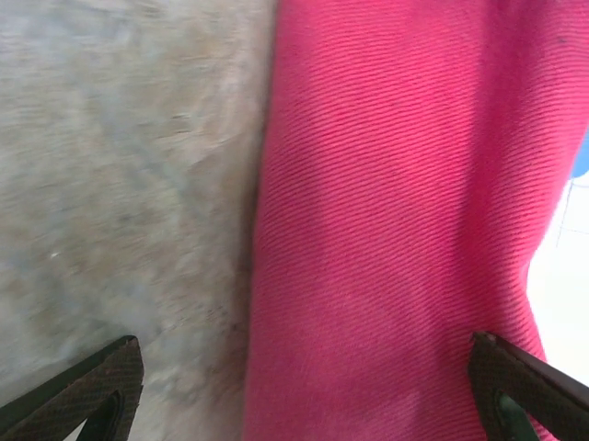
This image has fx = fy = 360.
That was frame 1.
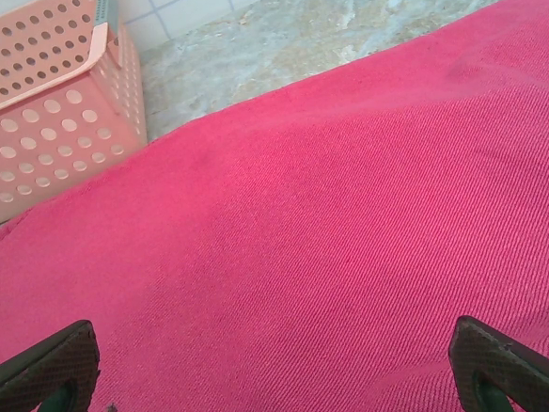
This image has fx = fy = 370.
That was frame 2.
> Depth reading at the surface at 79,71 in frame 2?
0.218 m from the camera.
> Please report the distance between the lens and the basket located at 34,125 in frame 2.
Approximately 0.233 m.
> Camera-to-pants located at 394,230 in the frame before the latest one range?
0.099 m.
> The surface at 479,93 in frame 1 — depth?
I'd say 0.101 m.
